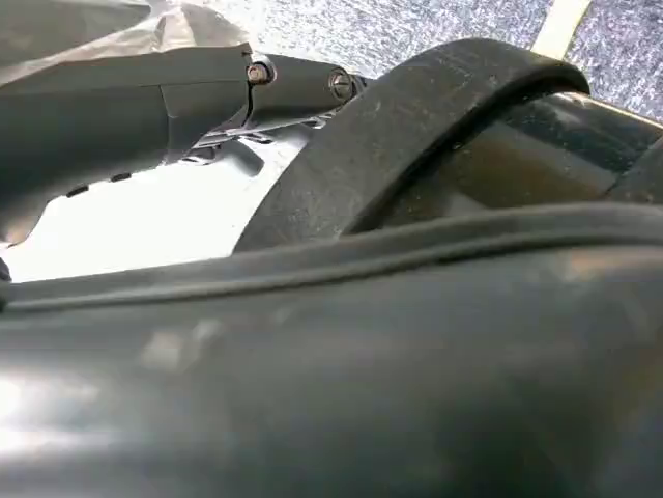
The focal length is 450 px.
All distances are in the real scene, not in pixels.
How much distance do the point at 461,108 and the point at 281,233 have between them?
3.1 centimetres

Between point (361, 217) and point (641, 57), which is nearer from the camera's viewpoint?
point (361, 217)

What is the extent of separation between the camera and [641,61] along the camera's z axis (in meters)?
0.399

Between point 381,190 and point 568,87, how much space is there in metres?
0.043

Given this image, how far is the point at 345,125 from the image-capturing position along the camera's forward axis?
0.066 m

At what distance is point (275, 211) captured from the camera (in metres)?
0.065

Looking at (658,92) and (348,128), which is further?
(658,92)

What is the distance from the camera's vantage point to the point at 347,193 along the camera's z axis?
0.061 metres

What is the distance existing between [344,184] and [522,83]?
32mm

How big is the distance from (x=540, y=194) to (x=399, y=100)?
23 mm

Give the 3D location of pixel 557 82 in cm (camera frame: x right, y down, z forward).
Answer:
(3.7, -2.7, 7.5)

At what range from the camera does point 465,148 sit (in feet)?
0.210

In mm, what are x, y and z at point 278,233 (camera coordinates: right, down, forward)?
(-8, -2, 64)

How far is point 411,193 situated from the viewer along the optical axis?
62 mm

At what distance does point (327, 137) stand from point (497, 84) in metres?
0.026

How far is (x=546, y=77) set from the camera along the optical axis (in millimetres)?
72

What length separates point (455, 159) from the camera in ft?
0.208

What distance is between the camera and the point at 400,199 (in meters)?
0.061

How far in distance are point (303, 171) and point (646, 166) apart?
1.64 inches

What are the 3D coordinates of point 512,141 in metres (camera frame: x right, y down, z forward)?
(0.025, -0.015, 0.064)
